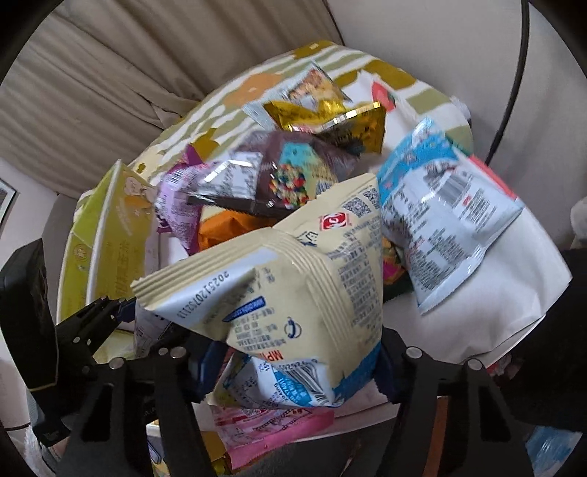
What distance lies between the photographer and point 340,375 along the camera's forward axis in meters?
0.069

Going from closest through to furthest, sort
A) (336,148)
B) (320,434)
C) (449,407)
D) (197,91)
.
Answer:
(449,407) < (320,434) < (336,148) < (197,91)

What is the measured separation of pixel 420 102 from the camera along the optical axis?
39.5 cm

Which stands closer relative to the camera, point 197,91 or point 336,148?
point 336,148

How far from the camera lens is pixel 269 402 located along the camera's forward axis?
0.269 ft

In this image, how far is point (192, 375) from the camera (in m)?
0.067

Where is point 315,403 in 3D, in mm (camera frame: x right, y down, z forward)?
(8, 59, 72)

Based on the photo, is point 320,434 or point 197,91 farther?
point 197,91

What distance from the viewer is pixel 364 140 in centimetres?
18.9

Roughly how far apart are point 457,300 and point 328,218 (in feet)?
0.444

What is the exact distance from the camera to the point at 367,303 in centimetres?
7.6

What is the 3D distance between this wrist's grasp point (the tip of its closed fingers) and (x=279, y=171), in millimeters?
85

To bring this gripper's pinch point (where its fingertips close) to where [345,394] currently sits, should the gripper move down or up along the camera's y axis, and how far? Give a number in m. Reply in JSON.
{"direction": "down", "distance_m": 0.020}

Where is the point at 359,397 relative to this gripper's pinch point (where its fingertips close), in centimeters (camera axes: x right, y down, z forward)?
(4.8, 7.5, 1.0)

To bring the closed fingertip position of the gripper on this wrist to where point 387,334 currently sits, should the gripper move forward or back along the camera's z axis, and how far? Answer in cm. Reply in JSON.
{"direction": "back", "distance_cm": 4.0}

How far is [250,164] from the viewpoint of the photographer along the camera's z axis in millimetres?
135

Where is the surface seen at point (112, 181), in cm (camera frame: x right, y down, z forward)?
(-26.9, -10.1, 24.1)

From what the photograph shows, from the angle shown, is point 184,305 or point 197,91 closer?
point 184,305

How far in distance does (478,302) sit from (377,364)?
0.114 m

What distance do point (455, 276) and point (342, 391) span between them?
0.371ft

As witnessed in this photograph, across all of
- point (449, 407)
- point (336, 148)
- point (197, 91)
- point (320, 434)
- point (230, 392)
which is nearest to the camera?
point (449, 407)

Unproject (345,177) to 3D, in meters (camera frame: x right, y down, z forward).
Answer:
(0.042, -0.059, 0.172)

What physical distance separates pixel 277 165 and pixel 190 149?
0.206 metres

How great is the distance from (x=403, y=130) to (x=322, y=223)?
216 mm

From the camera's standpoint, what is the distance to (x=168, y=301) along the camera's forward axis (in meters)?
0.066

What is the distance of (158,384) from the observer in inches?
2.14

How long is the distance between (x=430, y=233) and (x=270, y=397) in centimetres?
13.0
